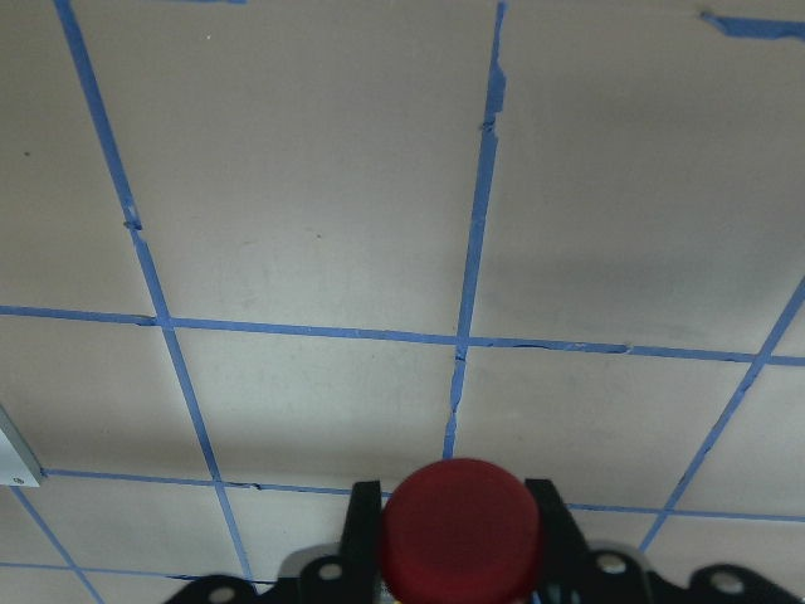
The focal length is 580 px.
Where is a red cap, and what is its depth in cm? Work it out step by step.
Location: (459, 537)
Opposite edges: (381, 531), (540, 531)
Apparent size = 540 - 381 = 159 px
Actual size ~ 3.5 cm
Distance from the camera = focal length * actual size / apparent size = 580 * 3.5 / 159 = 12.8 cm
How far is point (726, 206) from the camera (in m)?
0.376
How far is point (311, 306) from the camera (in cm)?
45.1
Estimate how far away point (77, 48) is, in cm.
33.0
